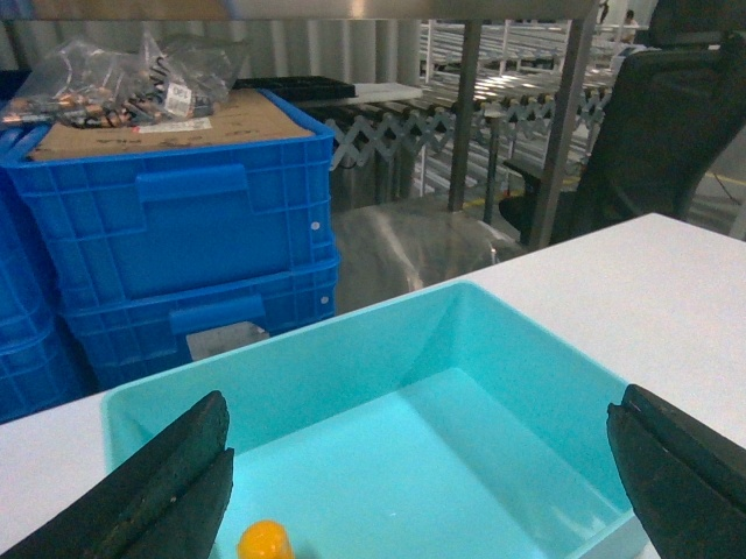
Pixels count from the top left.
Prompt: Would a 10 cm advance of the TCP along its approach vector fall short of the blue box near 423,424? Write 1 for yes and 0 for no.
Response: 1

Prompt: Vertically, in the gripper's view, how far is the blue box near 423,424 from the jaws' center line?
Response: Jog 25.1 cm down.

